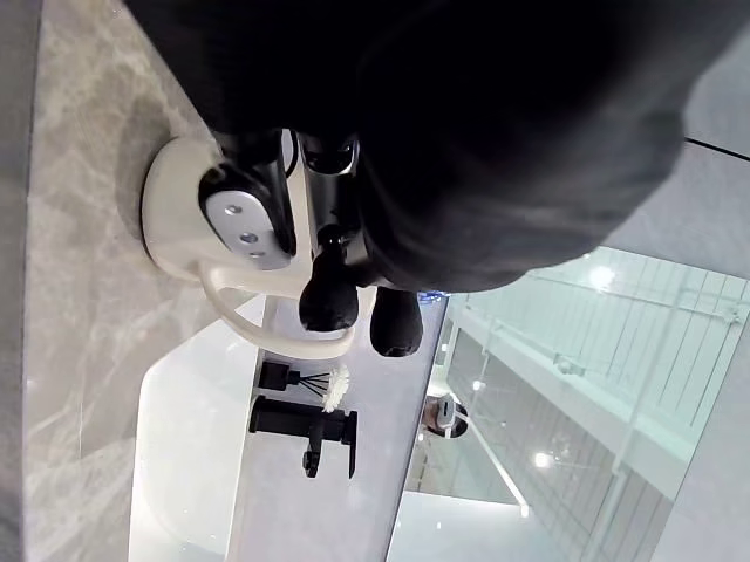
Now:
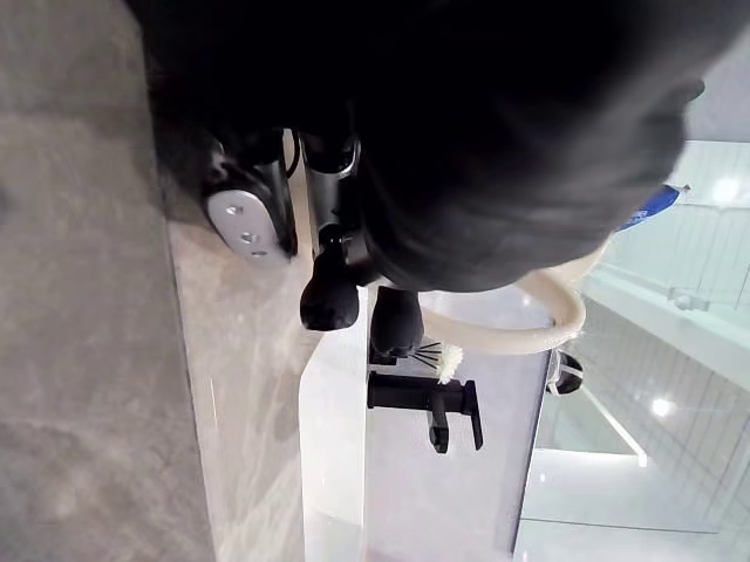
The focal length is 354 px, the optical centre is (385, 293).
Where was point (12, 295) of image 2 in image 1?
out of view
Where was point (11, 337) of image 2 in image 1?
out of view
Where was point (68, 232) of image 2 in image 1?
out of view
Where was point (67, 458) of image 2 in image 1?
out of view
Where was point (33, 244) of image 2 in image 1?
out of view
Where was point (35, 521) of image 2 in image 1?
out of view
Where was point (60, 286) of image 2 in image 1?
out of view
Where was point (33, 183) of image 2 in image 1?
out of view
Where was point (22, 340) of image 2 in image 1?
out of view
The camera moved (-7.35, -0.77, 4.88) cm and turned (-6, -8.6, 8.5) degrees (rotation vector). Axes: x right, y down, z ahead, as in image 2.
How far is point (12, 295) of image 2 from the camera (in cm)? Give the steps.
Same point in image 1: out of view, so can't triangulate
Depth by eye ≈ 7.0 cm
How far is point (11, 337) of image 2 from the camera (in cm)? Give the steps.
Same point in image 1: out of view, so can't triangulate
Depth by eye ≈ 6.9 cm
